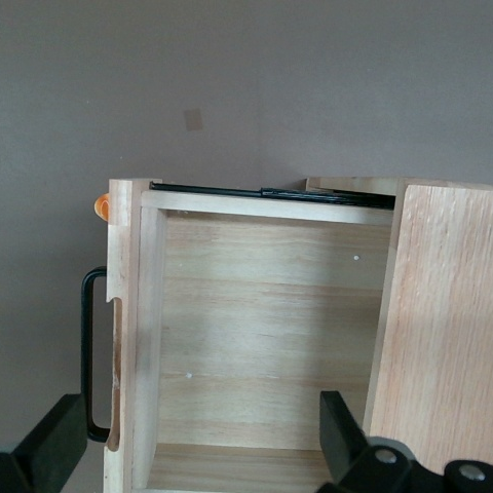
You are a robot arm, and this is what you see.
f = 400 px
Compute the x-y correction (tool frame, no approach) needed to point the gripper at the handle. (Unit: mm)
Left 111 millimeters, down 151 millimeters.
